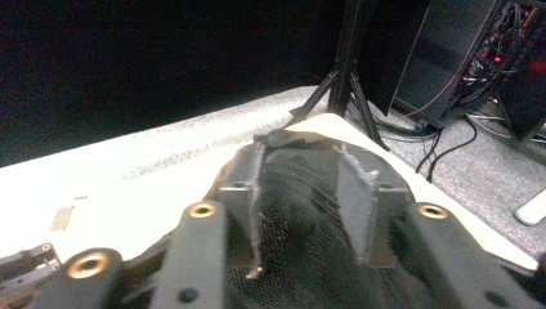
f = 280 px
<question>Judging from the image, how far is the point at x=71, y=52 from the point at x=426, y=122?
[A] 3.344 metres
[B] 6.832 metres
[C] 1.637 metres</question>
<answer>C</answer>
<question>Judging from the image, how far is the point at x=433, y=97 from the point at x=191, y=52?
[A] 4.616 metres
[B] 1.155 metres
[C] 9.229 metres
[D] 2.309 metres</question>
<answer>B</answer>
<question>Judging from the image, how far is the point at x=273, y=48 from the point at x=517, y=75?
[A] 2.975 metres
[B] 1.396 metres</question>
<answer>B</answer>
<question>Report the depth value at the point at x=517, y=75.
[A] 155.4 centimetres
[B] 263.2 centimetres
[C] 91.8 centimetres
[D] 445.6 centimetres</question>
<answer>A</answer>
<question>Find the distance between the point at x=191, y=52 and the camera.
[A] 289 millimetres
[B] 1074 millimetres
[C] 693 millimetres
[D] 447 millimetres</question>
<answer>B</answer>
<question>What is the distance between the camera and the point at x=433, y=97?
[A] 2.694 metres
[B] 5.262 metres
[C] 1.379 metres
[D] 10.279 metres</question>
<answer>C</answer>
